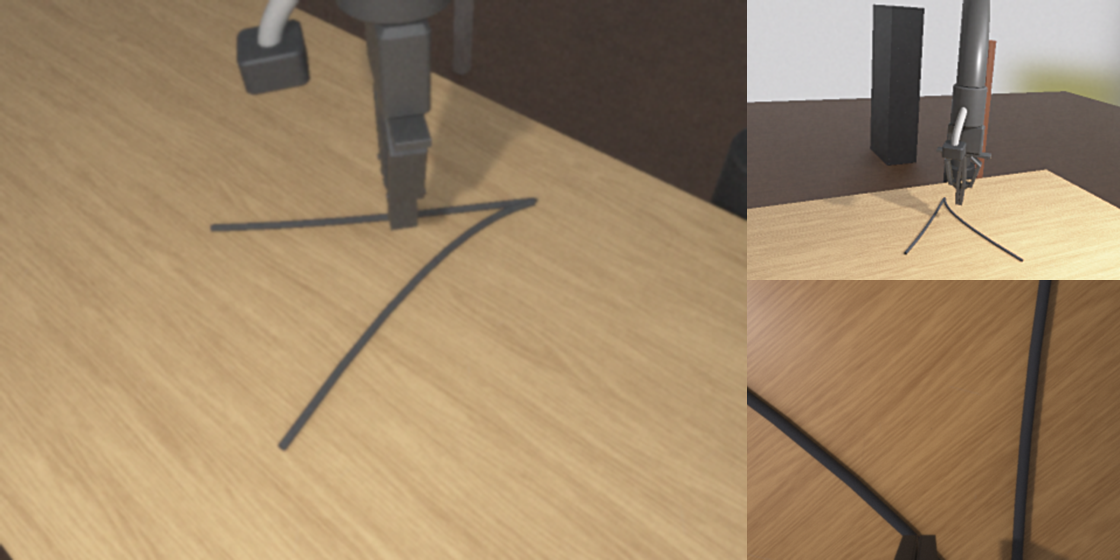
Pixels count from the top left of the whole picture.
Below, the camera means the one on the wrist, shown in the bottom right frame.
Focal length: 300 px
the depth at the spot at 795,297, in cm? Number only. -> 18
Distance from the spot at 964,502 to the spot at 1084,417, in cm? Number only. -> 9
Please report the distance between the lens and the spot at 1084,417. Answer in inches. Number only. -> 7
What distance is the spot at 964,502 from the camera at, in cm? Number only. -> 19
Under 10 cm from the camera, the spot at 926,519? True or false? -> false
